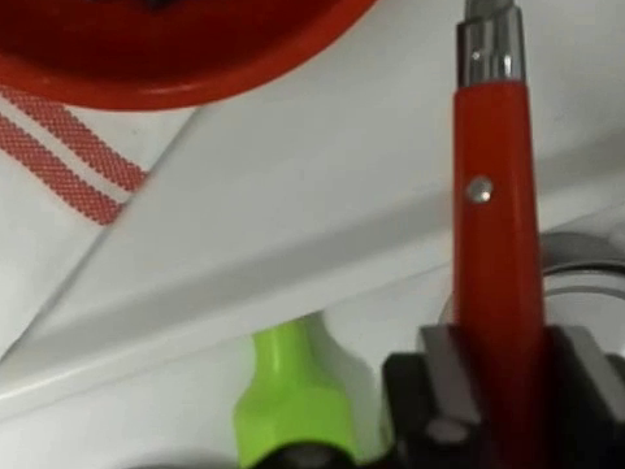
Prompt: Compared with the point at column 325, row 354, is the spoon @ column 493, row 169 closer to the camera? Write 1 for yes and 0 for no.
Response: 1

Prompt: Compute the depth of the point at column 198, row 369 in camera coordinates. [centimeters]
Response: Around 37.2 centimeters.

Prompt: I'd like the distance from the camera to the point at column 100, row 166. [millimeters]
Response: Approximately 324 millimeters.

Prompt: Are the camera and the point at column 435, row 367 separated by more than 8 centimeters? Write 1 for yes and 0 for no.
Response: 1

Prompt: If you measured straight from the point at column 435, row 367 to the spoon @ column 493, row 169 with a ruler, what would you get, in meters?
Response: 0.041 meters or so.

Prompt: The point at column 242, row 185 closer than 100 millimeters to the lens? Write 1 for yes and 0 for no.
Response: 0

